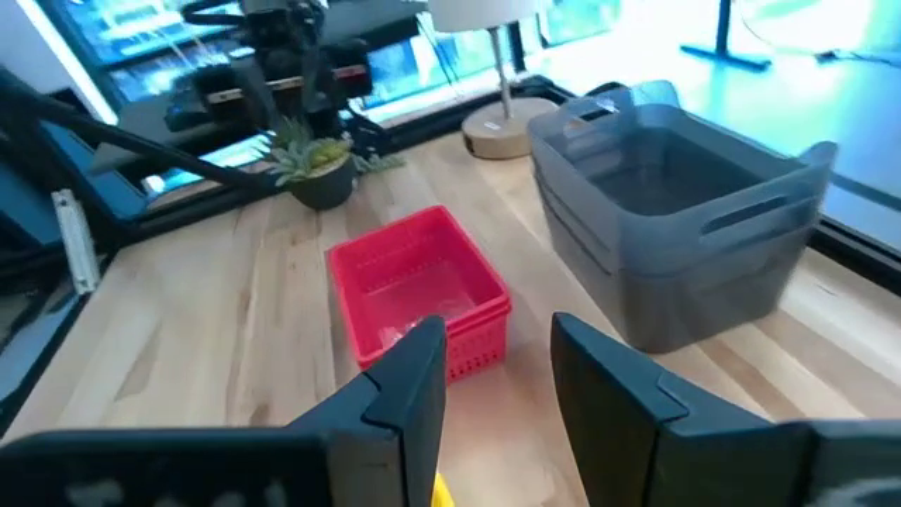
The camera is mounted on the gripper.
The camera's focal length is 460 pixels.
Question: Work out how far the gripper fingertips are from the red basket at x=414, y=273. Reply in plain English.
Answer: About 13.8 inches straight-line.

